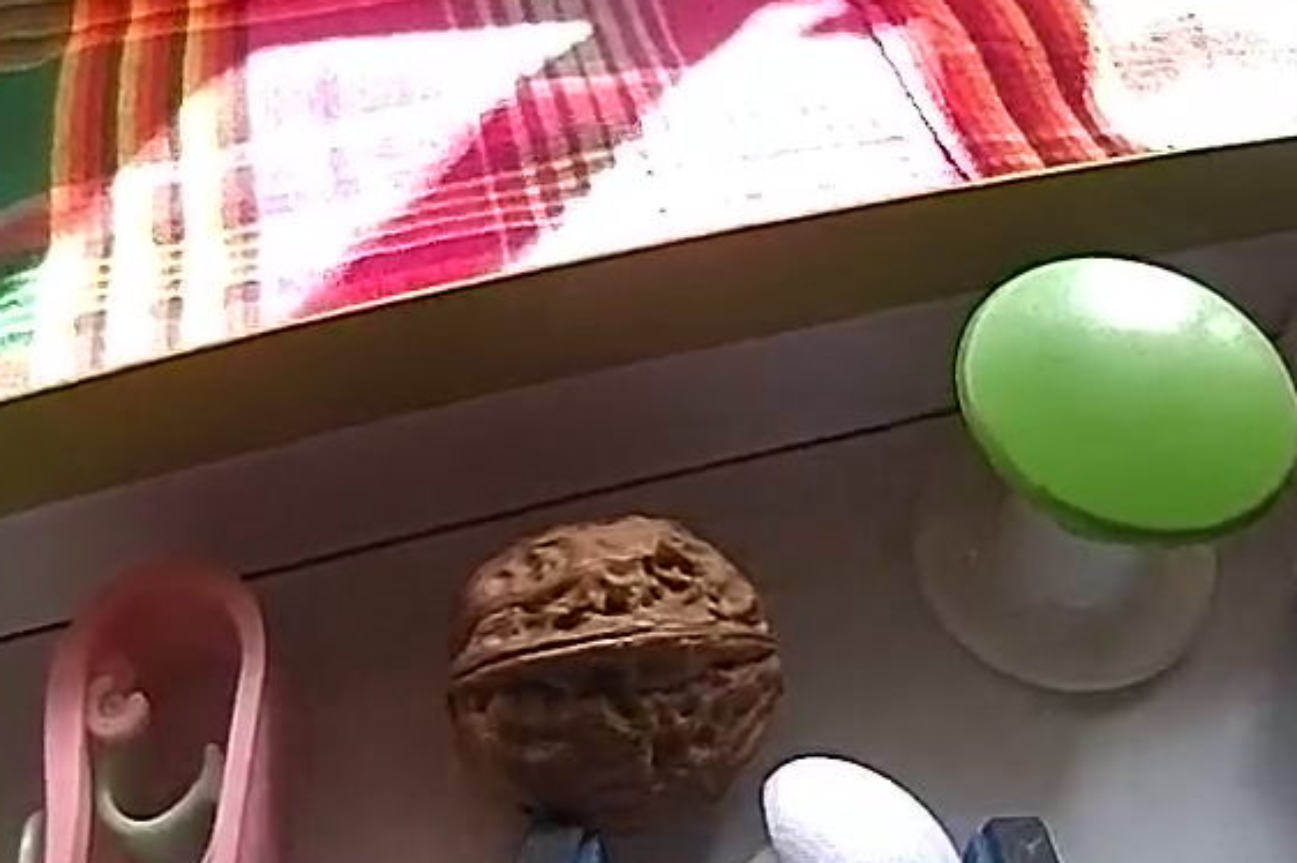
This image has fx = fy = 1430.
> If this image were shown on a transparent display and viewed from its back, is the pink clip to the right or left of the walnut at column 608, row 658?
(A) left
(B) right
B
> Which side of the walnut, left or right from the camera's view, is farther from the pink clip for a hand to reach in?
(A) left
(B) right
B
